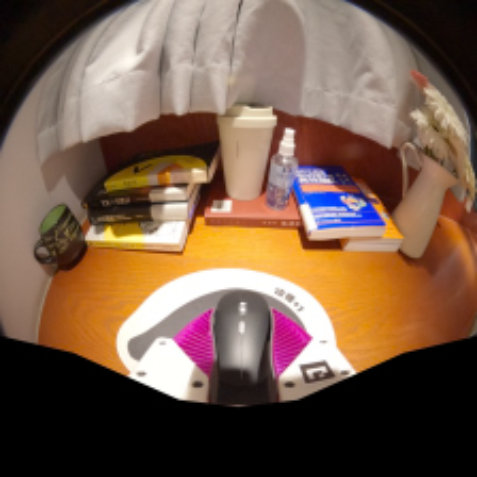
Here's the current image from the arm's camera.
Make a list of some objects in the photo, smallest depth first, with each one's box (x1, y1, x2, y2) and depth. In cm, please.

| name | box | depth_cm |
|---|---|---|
| white travel cup | [217, 104, 277, 200] | 23.1 |
| clear spray bottle | [266, 128, 298, 211] | 25.5 |
| yellow book | [341, 177, 405, 251] | 25.8 |
| yellow book | [85, 219, 190, 251] | 26.6 |
| black book | [81, 181, 196, 209] | 27.2 |
| yellow book | [102, 141, 219, 192] | 27.8 |
| blue book | [294, 166, 385, 241] | 28.0 |
| red book | [204, 170, 302, 228] | 31.1 |

